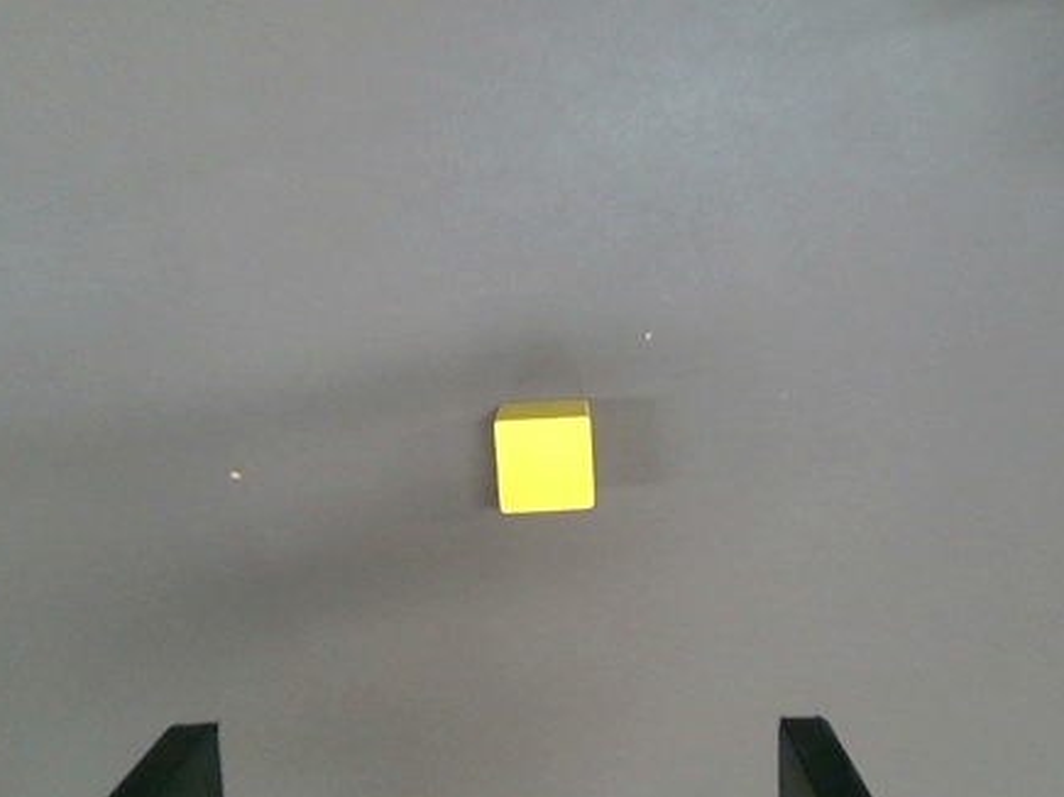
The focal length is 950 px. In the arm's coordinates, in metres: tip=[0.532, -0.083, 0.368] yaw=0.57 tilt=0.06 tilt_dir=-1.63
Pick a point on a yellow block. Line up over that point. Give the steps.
Yellow block: at (539, 436)
Going straight down, the gripper lands at: (559, 394)
Offset right in the image ≈ -0.009 m
Offset up in the image ≈ -0.016 m
Image right, in the arm's axes = (cos(yaw), sin(yaw)) = (cos(0.57), sin(0.57)) = (0.842, 0.540)
Image up, in the arm's axes = (-sin(yaw), cos(yaw)) = (-0.540, 0.842)
Move = offset right × image right + offset up × image up = -0.009 × (0.842, 0.540) + (-0.016) × (-0.540, 0.842) = (0.001, -0.018) m
Goal = tip + move = (0.532, -0.083) + (0.001, -0.018) = (0.533, -0.101) m
Distance to move = √(0.001² + (-0.018)²) = 0.018 m
Lined up already (within 0.02 m)? 0.018 < 0.02, so yes
